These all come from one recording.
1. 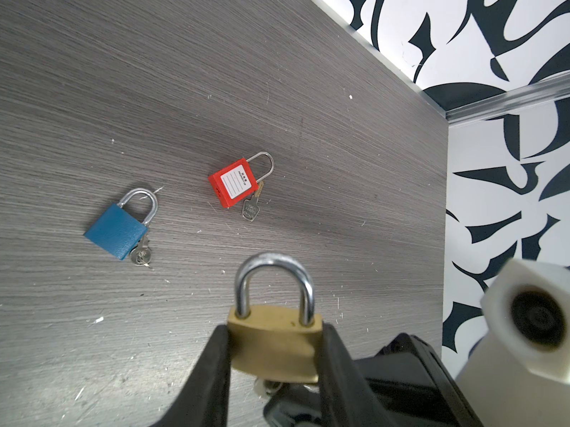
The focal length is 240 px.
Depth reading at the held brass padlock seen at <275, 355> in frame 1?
approximately 8.8 centimetres
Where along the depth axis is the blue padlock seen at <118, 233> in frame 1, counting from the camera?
approximately 20.9 centimetres
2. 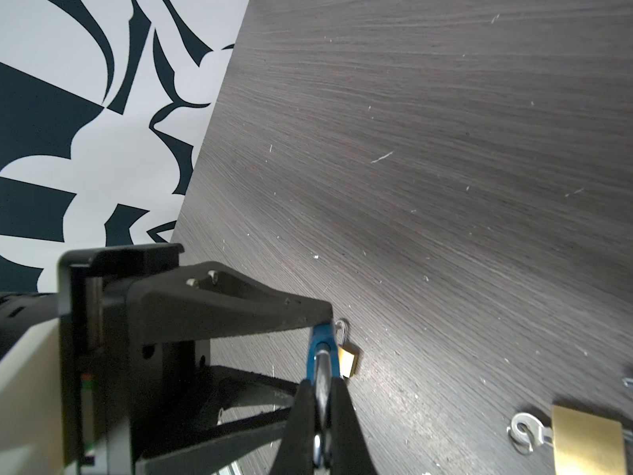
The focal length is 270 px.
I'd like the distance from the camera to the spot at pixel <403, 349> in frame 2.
approximately 21.2 centimetres
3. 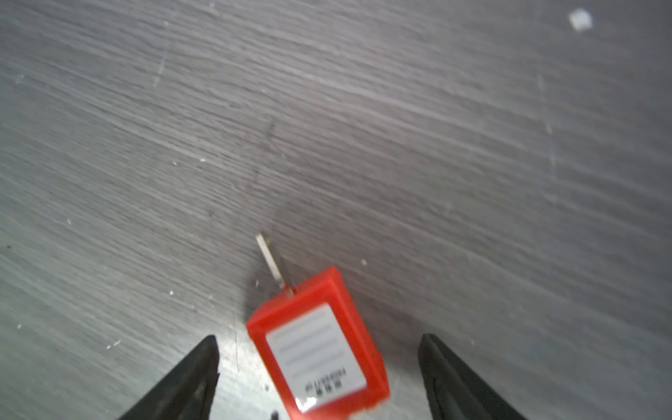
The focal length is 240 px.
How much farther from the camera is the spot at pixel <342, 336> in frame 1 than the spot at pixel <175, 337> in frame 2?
30.2 centimetres
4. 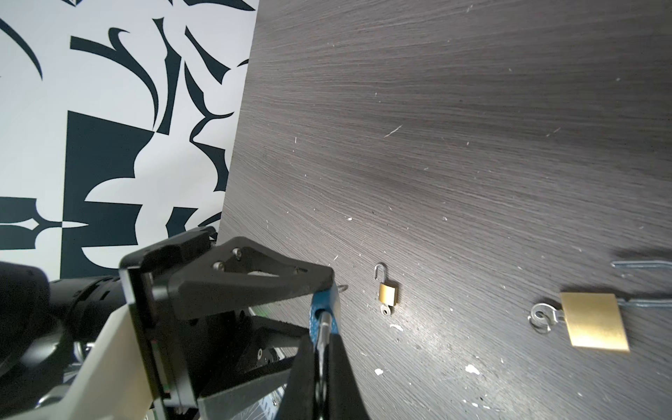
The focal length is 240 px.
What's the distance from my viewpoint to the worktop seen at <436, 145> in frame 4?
approximately 24.7 centimetres
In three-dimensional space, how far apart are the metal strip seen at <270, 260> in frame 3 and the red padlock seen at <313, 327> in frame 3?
approximately 3.6 centimetres
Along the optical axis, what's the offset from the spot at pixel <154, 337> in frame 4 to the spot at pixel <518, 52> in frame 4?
approximately 8.4 centimetres
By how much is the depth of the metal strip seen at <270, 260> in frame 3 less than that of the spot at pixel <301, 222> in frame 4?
28.7 centimetres
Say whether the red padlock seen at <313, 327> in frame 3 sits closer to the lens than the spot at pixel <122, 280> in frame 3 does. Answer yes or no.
yes
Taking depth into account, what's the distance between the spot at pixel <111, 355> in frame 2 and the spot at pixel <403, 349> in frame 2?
approximately 18.9 centimetres
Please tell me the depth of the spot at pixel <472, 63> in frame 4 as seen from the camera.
approximately 22.8 centimetres
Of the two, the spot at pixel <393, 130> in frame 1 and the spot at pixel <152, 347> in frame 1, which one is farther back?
the spot at pixel <393, 130> in frame 1
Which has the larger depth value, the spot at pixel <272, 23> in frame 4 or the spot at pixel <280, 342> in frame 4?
the spot at pixel <272, 23> in frame 4
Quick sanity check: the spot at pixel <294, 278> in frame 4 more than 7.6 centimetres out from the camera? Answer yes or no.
yes
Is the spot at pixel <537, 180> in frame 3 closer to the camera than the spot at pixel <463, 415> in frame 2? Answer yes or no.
yes
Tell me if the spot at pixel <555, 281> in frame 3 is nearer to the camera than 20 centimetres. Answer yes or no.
yes
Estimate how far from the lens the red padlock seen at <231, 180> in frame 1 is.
approximately 26.8 centimetres
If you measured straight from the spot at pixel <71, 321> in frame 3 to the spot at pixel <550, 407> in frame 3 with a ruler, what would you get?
approximately 22.7 centimetres
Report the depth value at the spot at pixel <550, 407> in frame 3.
approximately 9.6 centimetres
